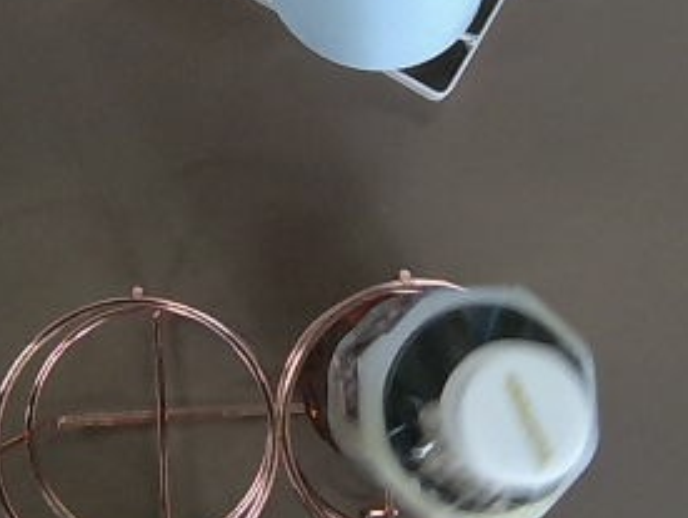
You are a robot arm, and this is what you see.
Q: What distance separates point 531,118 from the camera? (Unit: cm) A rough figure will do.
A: 48
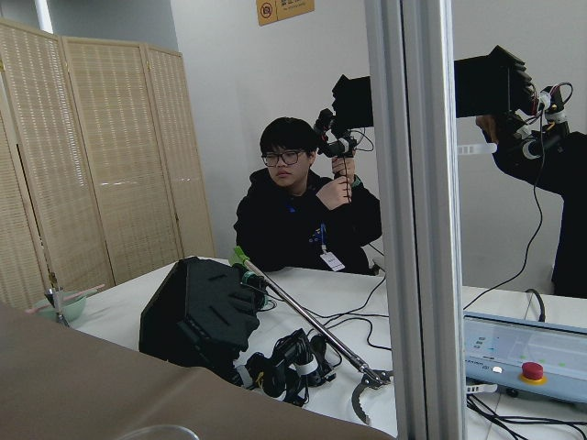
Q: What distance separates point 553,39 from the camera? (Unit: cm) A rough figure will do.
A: 182
